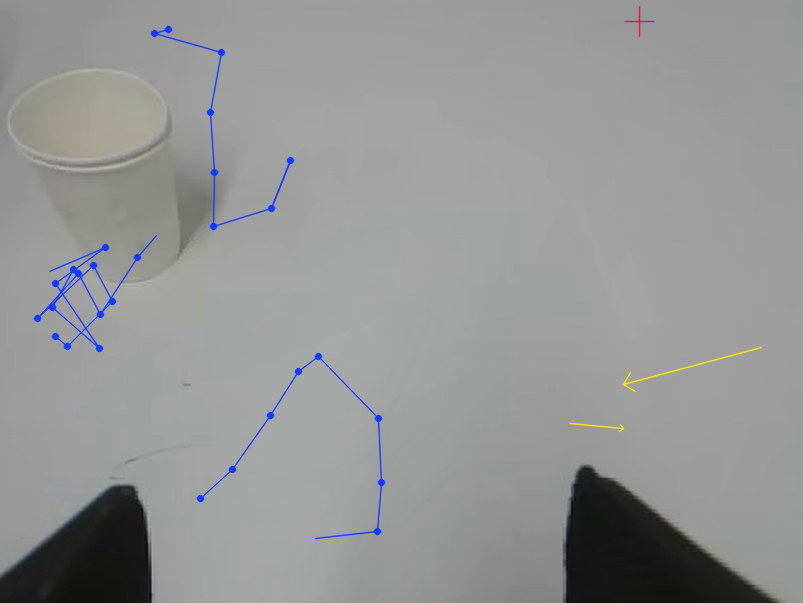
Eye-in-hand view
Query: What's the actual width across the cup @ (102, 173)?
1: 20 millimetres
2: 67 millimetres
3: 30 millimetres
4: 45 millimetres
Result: 2
